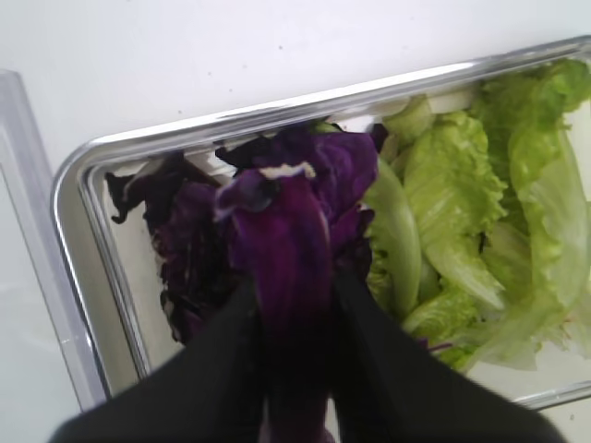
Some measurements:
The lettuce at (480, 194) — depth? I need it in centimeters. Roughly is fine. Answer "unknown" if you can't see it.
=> 16
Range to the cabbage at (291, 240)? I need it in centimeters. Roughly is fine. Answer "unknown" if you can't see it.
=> 10
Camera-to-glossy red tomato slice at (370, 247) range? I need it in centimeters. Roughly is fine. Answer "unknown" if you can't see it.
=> unknown
